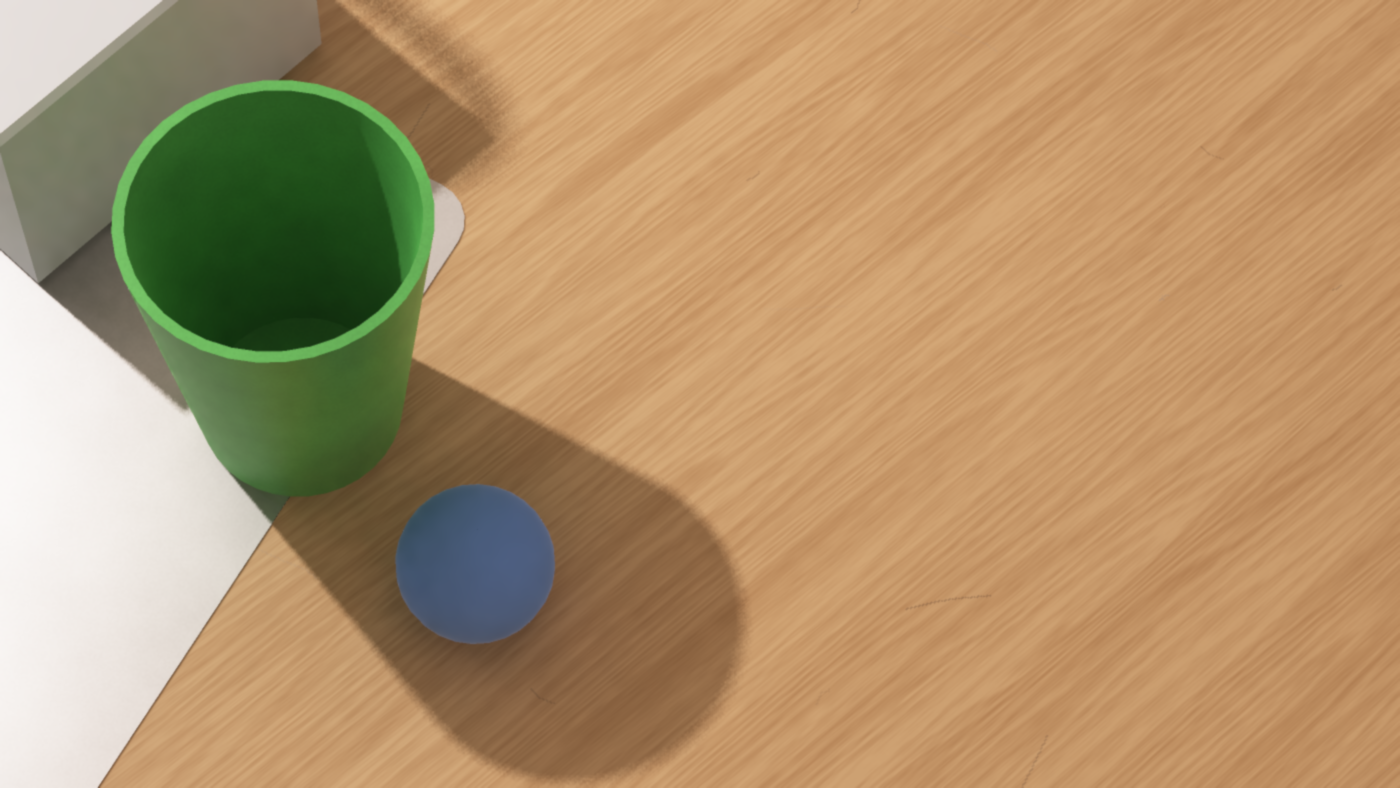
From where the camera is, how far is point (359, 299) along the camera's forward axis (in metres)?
0.93

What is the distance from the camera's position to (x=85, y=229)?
3.120 ft

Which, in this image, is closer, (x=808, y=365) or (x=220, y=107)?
(x=220, y=107)

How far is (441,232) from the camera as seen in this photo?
96.5 cm

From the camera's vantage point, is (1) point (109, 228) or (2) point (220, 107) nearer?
(2) point (220, 107)

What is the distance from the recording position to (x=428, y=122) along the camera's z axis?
982mm

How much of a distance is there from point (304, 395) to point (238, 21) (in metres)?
0.14

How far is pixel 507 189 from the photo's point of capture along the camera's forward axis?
973 mm

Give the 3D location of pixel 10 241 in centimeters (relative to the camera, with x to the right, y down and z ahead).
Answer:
(-19.4, -4.3, 94.1)

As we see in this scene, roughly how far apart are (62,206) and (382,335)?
139 mm

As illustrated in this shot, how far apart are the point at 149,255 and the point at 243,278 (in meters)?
0.06

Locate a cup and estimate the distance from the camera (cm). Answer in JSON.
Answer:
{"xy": [281, 268], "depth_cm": 92.5}

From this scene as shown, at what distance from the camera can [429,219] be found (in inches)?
33.22

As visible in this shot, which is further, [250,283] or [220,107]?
[250,283]

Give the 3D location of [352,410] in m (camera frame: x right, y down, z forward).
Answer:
(-0.091, 0.004, 0.875)

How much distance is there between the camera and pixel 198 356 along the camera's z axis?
2.730 feet

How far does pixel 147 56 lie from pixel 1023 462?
0.879ft

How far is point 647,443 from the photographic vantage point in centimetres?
94.0
